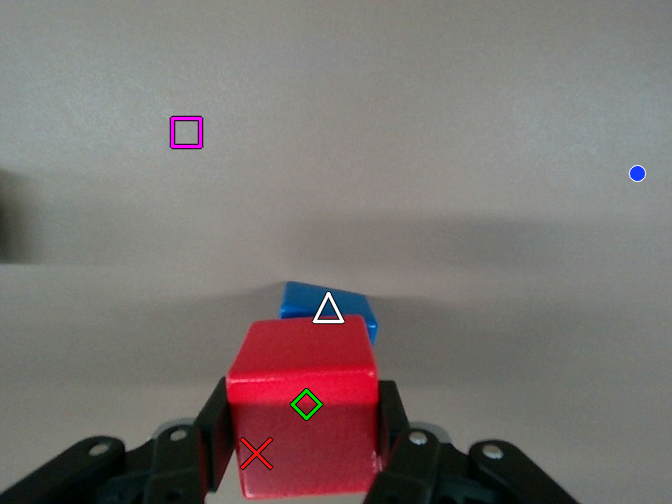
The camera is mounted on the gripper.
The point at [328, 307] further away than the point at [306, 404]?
yes
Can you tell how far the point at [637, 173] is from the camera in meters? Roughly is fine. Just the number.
0.25
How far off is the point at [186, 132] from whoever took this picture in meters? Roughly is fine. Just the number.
0.23
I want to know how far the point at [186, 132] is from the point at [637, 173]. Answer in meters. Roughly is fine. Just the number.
0.27
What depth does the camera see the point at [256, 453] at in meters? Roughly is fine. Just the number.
0.14
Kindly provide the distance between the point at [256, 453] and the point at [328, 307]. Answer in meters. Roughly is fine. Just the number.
0.09
